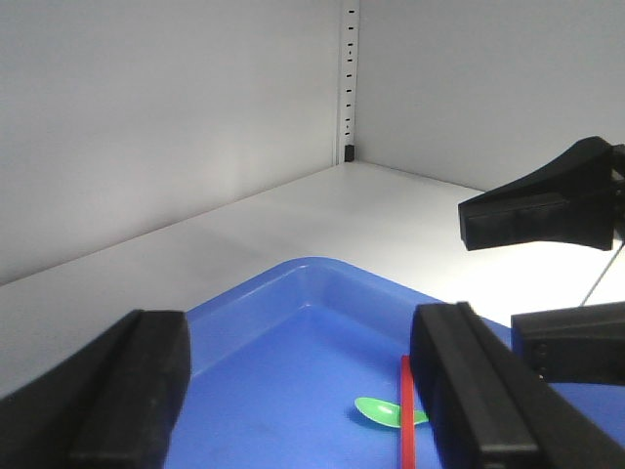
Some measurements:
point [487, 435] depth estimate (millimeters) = 69
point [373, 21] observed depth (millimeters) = 612
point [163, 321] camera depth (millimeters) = 101
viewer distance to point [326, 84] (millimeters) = 633
